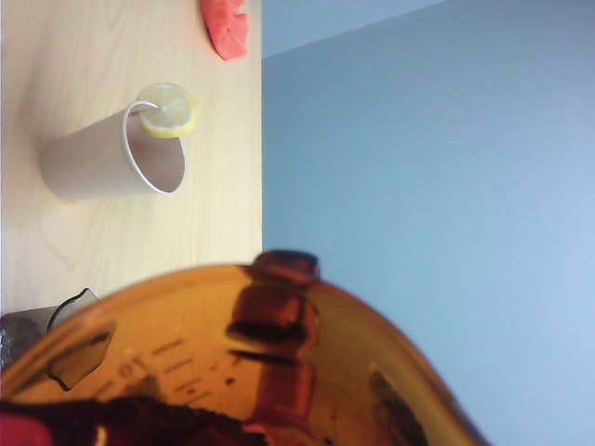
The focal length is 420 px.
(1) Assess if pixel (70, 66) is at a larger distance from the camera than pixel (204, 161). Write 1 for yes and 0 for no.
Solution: 0
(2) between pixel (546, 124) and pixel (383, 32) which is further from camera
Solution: pixel (383, 32)
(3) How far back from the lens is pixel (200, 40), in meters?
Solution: around 0.65 m
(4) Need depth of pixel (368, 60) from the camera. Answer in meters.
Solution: around 2.23 m
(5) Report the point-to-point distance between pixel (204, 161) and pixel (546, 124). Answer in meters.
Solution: around 1.68 m
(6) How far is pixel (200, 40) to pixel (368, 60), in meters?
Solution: around 1.76 m
